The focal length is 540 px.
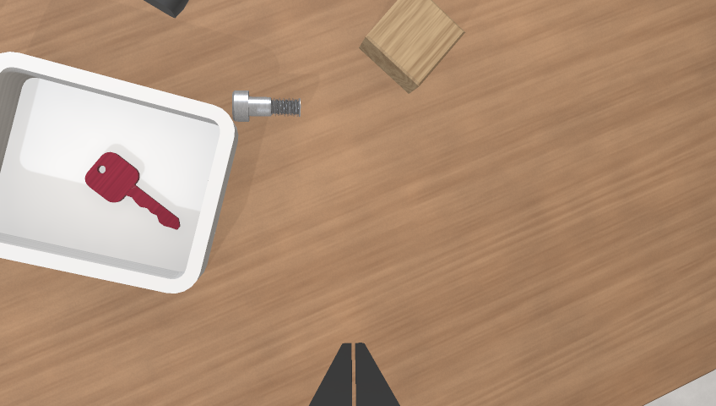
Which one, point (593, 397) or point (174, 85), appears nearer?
point (174, 85)

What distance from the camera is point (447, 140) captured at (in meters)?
0.296

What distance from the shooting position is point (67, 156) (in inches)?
10.37

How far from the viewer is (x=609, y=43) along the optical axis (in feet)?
1.014

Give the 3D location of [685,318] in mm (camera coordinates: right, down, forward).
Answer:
(196, 69, 321)

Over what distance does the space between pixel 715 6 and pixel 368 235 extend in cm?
24.8

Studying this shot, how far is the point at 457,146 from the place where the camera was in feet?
0.973

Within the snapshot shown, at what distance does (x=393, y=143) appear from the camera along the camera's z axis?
291 millimetres

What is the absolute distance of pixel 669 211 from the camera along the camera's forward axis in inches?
12.51

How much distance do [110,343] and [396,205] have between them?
0.537ft

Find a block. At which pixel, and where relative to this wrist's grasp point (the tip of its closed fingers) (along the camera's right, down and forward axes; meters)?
(411,41), offset (0.028, -0.123, 0.110)

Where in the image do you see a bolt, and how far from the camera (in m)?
(261,106), 0.268 m

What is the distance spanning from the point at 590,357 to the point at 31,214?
0.311 m

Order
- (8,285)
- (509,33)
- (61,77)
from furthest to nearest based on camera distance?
(509,33), (8,285), (61,77)

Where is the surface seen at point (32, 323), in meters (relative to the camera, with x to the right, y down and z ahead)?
(-0.161, 0.060, 0.266)

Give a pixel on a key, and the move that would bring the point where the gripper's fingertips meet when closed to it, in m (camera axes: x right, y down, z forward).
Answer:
(125, 185), offset (-0.114, -0.051, 0.107)

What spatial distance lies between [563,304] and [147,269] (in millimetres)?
227

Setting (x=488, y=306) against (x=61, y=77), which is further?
(x=488, y=306)

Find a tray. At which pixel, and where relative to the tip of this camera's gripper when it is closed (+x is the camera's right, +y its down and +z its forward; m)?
[67, 143], offset (-0.141, -0.072, 0.106)

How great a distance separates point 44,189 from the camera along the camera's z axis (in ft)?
0.860

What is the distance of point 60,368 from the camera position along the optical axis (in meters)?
0.268
